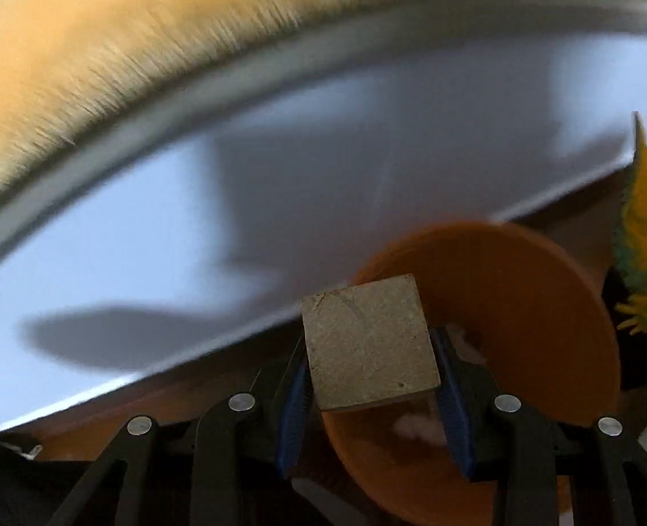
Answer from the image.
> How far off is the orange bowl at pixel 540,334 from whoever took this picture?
approx. 314 millimeters
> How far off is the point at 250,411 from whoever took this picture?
approx. 79 millimeters
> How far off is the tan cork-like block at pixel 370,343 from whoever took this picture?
approx. 105 millimeters
